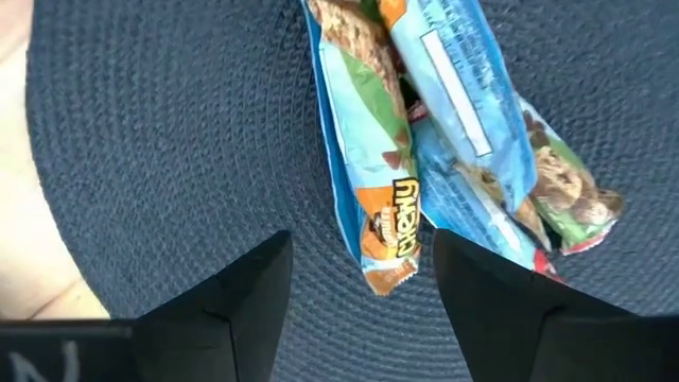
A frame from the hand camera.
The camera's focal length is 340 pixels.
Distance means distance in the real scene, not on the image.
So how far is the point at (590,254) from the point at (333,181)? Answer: Roughly 0.136m
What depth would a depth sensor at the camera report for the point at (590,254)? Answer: Roughly 0.172m
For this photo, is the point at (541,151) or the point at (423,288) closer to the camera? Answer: The point at (541,151)
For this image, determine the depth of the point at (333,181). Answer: Roughly 0.145m
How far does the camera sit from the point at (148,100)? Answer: Roughly 0.147m
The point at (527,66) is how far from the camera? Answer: Roughly 0.153m
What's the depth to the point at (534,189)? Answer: Roughly 0.144m
